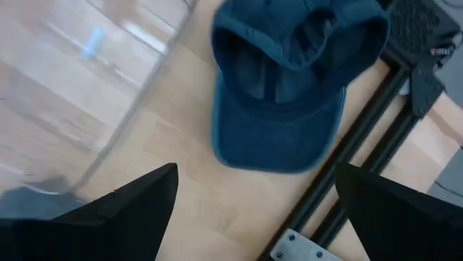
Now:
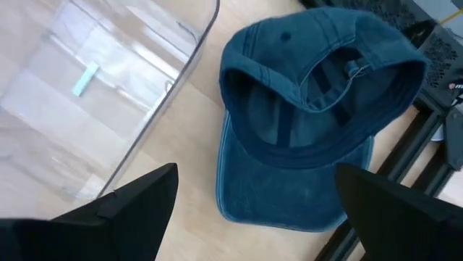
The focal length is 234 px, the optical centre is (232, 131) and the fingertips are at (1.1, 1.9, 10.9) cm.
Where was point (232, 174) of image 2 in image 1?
[225, 126]
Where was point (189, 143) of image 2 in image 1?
[186, 100]
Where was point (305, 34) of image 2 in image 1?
out of view
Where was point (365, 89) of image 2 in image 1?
[341, 47]
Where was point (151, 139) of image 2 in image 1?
[154, 97]
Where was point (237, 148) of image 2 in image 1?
[229, 104]
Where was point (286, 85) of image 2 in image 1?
[270, 45]
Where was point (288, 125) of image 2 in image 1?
[273, 82]
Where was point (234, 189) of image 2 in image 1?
[228, 140]
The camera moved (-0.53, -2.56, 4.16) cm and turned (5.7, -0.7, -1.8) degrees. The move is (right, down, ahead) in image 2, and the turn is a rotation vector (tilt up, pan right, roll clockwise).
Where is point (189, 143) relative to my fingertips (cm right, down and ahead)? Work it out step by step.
Match in image 1: (186, 100)
Lens distortion: small
Without the rotation = (186, 100) rotated by (-5.7, 0.7, 1.8) degrees = (190, 122)
Parallax in y = 122 − 143 = -21 px
Pixels from centre = 122 − 131 = -9 px
Depth = (focal length × move down − pixels from centre × move ahead) / parallax = (234 × (-2.56) − (-9) × 4.16) / (-21) = (-599.04 − (-37.44)) / (-21) = -561.6 / (-21) = 26.7 cm
Right of the camera = (x − centre x) × depth / focal length = (189 − 232) × 26.7 / 234 = -4.9 cm
Down from the camera = (y − centre y) × depth / focal length = (143 − 131) × 26.7 / 234 = 1.4 cm
Offset = (right, down, depth) − fingertips = (-4.9, 1.4, 26.7) − (1.1, 1.9, 10.9) = (-6.0, -0.5, 15.8) cm
Between the fingers? no
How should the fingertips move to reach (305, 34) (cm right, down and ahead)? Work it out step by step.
Match in image 1: out of view, so can't triangulate
Depth by eye ≈ 24.3 cm
Right of the camera = (x − centre x) × depth / focal length = (305 − 232) × 24.3 / 234 = 7.6 cm
Down from the camera = (y − centre y) × depth / focal length = (34 − 131) × 24.3 / 234 = -10.1 cm
Offset = (right, down, depth) − fingertips = (7.6, -10.1, 24.3) − (1.1, 1.9, 10.9) = (6.5, -12.0, 13.4) cm
Between the fingers? no
